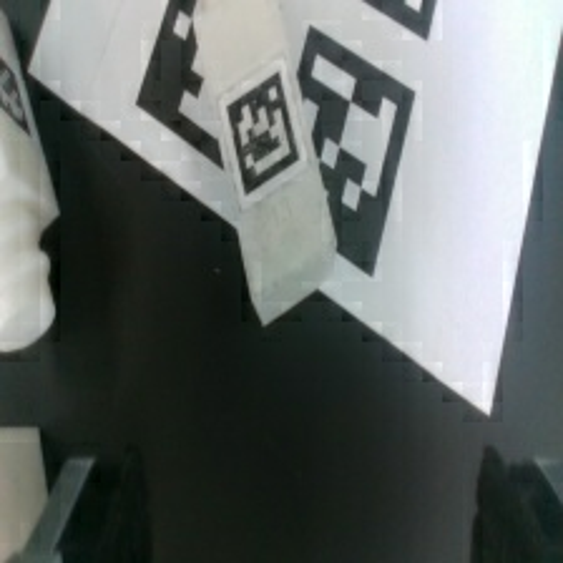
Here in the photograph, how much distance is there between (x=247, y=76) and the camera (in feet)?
0.450

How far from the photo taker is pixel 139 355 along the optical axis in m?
0.158

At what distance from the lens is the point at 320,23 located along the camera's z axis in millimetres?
169

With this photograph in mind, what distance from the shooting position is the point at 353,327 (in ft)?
0.505

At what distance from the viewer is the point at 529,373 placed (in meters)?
0.148

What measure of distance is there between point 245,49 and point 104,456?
0.102 m

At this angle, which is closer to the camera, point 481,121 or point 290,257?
point 290,257

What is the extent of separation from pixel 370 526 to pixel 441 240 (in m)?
0.067

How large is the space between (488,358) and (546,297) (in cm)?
2.6

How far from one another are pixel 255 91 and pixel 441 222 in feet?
0.256

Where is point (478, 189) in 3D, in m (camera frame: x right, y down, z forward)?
(0.076, -0.019, 0.157)

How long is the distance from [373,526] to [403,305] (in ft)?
0.157

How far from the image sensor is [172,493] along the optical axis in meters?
0.151

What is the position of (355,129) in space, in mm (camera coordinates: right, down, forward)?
(29, -34, 163)

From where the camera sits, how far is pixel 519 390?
147mm

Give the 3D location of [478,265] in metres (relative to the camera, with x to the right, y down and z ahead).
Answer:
(0.074, -0.003, 0.154)

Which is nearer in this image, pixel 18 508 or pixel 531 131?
pixel 18 508

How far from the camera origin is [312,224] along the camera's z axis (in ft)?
0.424

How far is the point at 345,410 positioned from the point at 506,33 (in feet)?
0.359

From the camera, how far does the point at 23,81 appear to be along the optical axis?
0.576ft

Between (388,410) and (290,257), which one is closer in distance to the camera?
(290,257)
